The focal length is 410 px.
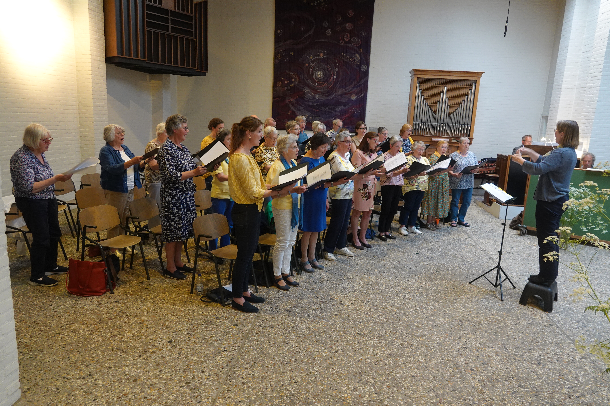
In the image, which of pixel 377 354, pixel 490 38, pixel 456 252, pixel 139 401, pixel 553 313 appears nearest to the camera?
pixel 139 401

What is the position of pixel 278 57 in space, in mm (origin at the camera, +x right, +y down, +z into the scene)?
(-683, -3740, 10477)

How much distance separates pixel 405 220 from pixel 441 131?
3956 mm

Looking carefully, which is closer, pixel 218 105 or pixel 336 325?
pixel 336 325

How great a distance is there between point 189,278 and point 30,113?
433 centimetres

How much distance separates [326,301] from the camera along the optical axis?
399cm

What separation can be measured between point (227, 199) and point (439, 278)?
260 centimetres

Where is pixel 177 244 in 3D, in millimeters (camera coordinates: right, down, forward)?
(-1345, 434, 4297)

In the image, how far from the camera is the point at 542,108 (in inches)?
402

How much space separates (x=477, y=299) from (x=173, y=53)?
24.5 ft

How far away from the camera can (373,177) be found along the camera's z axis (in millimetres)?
5402

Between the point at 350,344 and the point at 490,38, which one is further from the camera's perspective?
the point at 490,38

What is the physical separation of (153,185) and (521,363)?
14.3ft

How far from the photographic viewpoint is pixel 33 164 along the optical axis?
3711 millimetres

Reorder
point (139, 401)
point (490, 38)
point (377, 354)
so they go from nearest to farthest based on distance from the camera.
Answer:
point (139, 401)
point (377, 354)
point (490, 38)

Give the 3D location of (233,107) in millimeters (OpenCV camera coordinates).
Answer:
(-1887, -2537, 10758)

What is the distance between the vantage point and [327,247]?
17.0 ft

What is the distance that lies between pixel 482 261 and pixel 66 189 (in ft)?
18.4

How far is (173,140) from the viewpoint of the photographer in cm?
395

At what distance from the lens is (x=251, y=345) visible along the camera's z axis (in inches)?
124

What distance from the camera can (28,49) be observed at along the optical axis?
626 cm

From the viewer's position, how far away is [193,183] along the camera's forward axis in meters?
4.31

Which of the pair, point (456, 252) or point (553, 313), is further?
point (456, 252)
